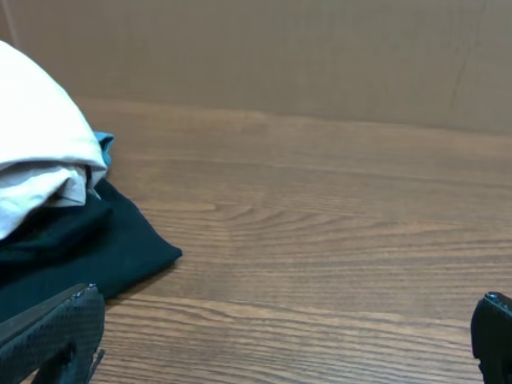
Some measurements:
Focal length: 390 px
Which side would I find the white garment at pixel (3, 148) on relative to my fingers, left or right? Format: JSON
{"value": "left"}
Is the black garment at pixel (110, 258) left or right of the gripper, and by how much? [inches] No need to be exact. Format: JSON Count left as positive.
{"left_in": 5}
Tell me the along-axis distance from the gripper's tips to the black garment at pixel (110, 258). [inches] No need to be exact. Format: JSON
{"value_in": 6}
